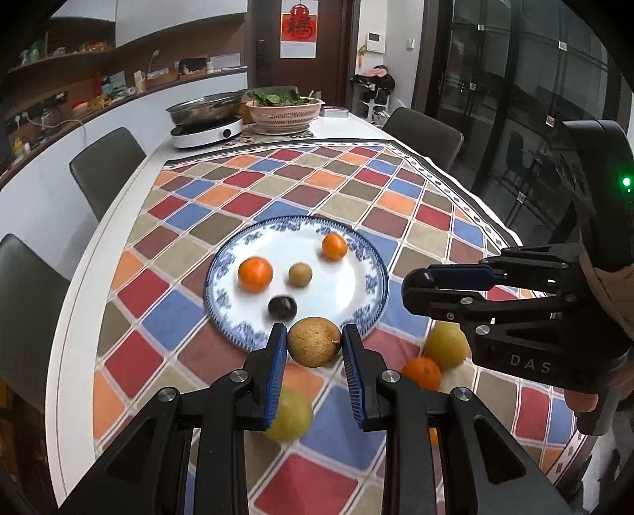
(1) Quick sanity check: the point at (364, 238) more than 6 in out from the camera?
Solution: yes
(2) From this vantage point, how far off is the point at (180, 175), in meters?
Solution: About 0.501 m from the camera.
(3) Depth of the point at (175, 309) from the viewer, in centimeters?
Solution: 25.7 cm.
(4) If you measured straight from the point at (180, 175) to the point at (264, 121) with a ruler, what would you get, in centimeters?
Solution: Roughly 31.0 cm in a straight line.
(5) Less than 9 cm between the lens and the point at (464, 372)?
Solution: no
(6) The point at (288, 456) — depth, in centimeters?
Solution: Close to 16.3 cm.
